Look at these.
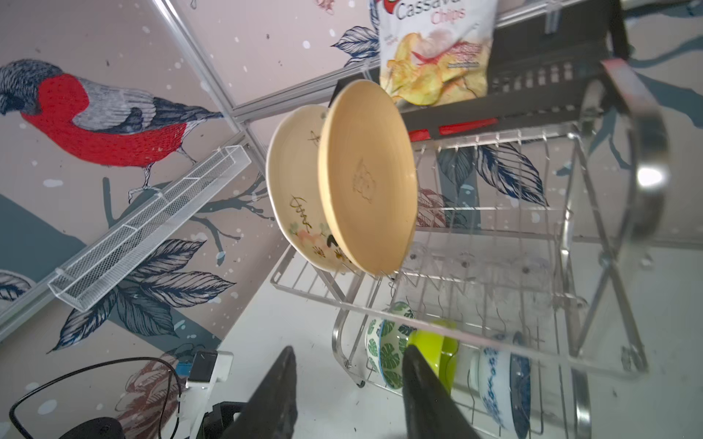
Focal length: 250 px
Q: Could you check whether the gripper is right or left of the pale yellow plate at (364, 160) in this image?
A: left
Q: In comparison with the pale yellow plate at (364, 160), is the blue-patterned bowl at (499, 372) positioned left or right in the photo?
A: right
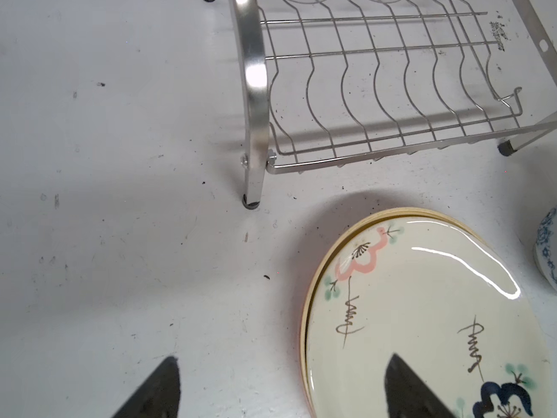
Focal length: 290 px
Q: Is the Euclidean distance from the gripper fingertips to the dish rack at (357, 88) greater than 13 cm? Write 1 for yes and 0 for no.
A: 1
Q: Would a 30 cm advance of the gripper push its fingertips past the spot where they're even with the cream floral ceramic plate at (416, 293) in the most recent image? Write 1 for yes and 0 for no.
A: 1
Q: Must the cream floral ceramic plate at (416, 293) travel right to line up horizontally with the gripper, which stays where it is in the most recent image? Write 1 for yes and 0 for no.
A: 0
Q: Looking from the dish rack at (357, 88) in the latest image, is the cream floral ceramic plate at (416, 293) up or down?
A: down
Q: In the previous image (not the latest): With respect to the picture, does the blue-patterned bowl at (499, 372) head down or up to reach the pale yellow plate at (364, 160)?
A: up
